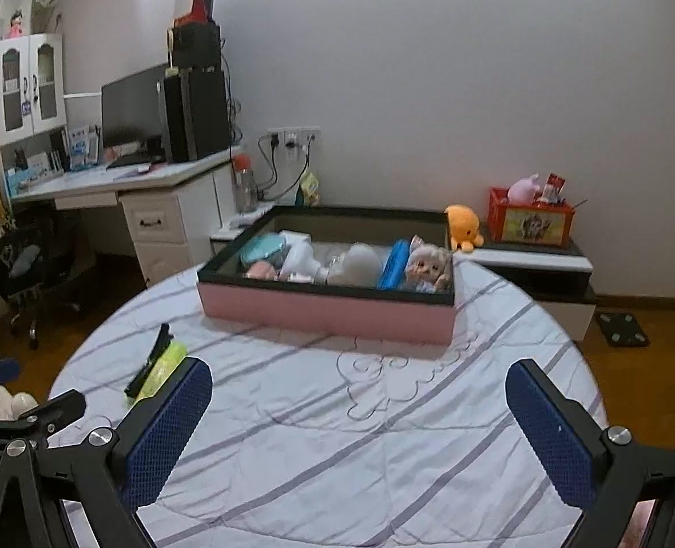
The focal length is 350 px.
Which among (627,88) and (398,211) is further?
(627,88)

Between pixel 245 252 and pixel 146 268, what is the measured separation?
1062mm

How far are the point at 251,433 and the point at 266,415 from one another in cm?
2.2

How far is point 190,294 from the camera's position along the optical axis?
0.44m

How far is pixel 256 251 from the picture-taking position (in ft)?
1.52

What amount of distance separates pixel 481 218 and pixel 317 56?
978mm

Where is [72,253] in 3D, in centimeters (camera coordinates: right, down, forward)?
(-146.9, -9.8, 155.0)

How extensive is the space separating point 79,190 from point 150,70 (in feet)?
2.07

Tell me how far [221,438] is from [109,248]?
2.47 metres

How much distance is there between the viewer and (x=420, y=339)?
0.34m

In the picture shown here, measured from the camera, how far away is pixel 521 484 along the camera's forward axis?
0.613 ft

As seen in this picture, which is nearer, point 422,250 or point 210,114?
point 422,250

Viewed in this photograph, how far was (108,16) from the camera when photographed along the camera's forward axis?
4.258 feet

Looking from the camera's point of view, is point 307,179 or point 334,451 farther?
point 307,179

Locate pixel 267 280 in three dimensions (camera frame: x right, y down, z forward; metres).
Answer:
(-0.071, 0.007, 0.353)

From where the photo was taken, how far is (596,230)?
129.2cm

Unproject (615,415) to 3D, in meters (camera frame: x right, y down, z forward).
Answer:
(0.964, 0.513, 0.880)

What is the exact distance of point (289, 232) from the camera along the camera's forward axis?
22.26 inches

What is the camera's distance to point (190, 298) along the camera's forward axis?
1.403 feet

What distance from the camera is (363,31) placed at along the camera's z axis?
1.16 metres

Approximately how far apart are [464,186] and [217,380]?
1.33 meters

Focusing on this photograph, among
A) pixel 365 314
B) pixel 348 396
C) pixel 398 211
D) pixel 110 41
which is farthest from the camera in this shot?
pixel 110 41

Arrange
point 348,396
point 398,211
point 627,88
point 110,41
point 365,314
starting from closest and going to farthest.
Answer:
point 348,396
point 365,314
point 398,211
point 627,88
point 110,41
